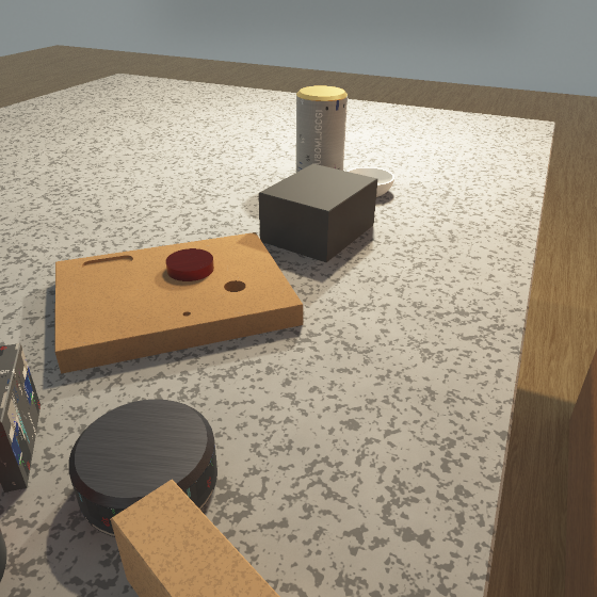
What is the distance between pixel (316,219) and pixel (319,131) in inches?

7.8

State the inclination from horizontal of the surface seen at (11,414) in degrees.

90

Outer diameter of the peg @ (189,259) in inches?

1.7

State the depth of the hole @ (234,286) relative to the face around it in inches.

0.4

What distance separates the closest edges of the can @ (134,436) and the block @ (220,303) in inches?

3.4

